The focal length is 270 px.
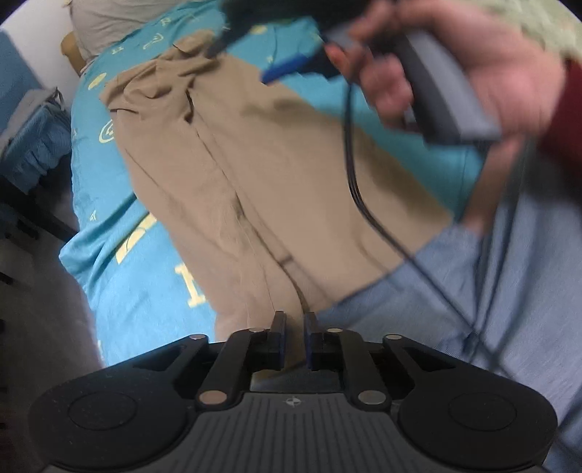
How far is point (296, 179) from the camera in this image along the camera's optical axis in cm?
25.7

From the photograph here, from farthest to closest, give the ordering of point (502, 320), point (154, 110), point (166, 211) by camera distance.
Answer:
1. point (154, 110)
2. point (166, 211)
3. point (502, 320)

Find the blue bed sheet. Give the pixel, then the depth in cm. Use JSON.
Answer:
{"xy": [145, 291], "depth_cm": 25.0}

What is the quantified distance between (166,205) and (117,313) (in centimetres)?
13.1

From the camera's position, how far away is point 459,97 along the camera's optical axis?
0.349ft

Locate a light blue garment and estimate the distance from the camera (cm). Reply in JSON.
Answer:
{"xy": [473, 309], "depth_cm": 19.8}

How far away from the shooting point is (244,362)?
0.261ft

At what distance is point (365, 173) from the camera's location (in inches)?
10.03

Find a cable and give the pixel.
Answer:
(359, 202)

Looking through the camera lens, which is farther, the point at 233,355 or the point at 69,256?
the point at 69,256

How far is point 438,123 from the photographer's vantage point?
0.120 m

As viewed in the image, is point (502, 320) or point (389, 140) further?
point (389, 140)

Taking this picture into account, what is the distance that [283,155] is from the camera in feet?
0.885

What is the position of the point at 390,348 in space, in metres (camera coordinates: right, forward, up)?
(0.035, 0.087, -0.033)

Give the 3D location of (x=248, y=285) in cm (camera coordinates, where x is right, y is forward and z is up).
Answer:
(-3.4, 21.1, -2.5)

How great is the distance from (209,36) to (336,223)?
485 mm

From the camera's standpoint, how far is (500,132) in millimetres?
107

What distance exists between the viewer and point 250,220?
9.66 inches

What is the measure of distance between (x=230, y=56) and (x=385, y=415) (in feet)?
1.694

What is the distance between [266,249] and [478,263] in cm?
19.9
